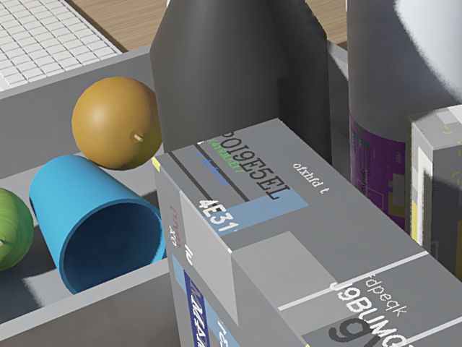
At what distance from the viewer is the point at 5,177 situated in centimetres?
84.5

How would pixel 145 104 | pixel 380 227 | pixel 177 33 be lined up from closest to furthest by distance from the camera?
1. pixel 380 227
2. pixel 177 33
3. pixel 145 104

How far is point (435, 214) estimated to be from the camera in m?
0.51

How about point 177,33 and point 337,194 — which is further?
point 177,33

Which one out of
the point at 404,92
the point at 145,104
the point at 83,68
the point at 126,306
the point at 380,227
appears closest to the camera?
the point at 380,227

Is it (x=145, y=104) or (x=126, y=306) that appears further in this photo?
(x=145, y=104)

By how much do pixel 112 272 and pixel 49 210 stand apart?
66mm

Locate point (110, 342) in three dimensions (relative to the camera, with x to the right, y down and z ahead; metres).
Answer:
(-0.073, 0.102, 0.600)

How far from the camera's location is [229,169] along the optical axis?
415 millimetres

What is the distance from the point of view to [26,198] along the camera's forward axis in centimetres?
81.5

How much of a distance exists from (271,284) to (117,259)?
15.07 inches

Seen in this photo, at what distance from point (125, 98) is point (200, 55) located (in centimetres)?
27.2

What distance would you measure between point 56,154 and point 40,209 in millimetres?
165

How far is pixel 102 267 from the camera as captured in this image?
715 mm

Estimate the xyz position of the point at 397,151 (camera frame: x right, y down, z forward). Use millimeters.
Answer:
(92, -12, 552)

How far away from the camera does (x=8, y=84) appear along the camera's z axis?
3.182ft

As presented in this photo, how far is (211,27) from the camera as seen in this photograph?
0.45 meters

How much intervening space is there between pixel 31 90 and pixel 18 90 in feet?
0.04

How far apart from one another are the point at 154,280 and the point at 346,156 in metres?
0.28

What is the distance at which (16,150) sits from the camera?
0.84 metres

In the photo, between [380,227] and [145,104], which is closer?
[380,227]

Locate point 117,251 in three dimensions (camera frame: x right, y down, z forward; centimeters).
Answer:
(-8.3, 5.7, 72.3)

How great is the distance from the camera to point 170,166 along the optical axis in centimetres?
42.1
